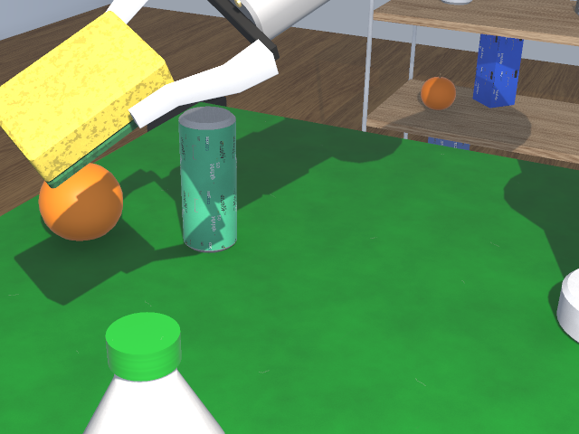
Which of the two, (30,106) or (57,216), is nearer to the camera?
(30,106)

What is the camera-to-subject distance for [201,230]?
0.814 metres

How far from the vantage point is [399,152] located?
1067 millimetres

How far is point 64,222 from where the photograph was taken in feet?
2.647

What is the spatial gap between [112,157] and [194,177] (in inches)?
10.90

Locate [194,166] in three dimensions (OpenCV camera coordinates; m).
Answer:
(-0.088, -0.046, 0.786)

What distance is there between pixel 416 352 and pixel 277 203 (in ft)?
0.964

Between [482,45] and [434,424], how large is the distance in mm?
1437

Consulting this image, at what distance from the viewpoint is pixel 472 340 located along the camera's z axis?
70.5 cm

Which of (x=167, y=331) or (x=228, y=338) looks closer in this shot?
(x=167, y=331)

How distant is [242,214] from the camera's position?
904 mm

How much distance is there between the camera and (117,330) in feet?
1.137

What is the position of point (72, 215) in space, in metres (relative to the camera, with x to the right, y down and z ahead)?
(-0.204, -0.001, 0.802)

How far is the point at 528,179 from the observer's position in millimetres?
1000

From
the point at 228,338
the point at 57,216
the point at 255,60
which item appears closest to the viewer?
the point at 255,60

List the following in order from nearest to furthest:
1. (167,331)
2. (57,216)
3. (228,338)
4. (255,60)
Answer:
(167,331) → (255,60) → (228,338) → (57,216)

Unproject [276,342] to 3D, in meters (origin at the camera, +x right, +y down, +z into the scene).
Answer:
(-0.011, 0.103, 0.698)

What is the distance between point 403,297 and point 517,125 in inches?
45.69

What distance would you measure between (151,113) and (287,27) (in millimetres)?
90

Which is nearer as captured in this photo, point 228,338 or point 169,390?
point 169,390

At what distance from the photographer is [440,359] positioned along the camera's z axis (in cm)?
68.1

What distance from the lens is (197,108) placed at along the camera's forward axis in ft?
2.630

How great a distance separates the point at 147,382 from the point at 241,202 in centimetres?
59.6
